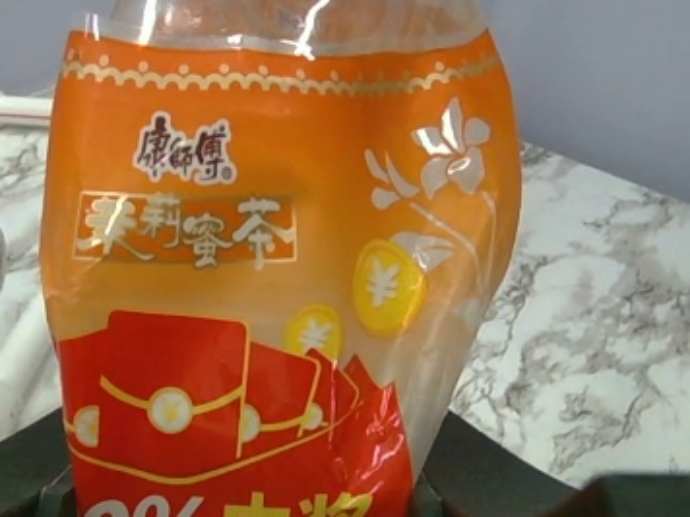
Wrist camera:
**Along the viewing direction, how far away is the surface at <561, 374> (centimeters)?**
49.4 centimeters

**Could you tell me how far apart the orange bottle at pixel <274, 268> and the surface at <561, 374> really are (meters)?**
0.450 meters

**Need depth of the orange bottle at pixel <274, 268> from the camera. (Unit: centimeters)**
7.4 centimeters

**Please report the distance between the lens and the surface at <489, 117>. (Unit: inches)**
3.5 inches

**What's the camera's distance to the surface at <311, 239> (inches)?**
3.0 inches

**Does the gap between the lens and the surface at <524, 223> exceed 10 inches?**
Yep

